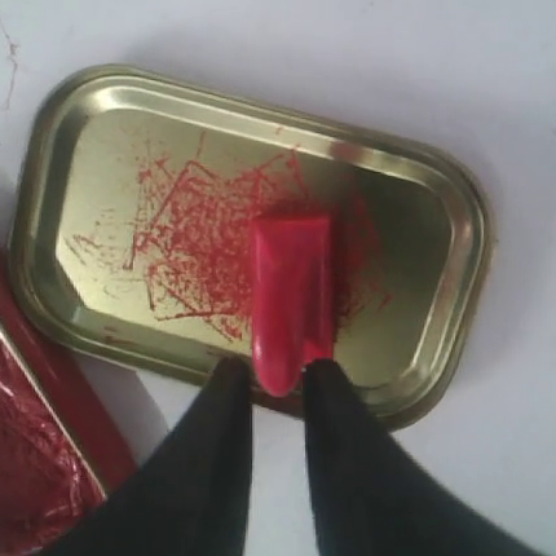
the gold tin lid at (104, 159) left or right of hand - left
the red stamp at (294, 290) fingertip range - 2 in
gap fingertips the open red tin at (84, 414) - 4 in
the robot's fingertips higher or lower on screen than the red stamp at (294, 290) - lower
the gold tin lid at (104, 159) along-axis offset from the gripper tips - 4 in
